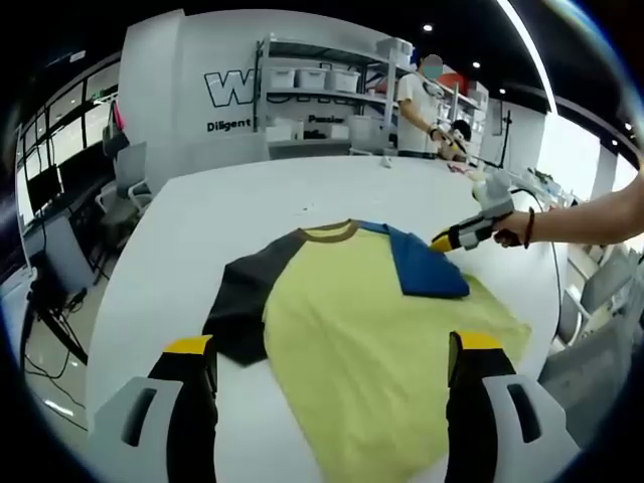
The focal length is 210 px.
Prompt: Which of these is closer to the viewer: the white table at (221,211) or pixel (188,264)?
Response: Pixel (188,264).

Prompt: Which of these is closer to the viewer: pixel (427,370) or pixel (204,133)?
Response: Pixel (427,370).

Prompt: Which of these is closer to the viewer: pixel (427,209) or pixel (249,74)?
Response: Pixel (427,209).

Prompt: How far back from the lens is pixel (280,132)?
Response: 73.6 in.

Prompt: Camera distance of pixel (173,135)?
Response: 67.5 in.

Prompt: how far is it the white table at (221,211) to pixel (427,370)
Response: 21.4 in.

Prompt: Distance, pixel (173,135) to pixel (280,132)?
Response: 50.4 in.

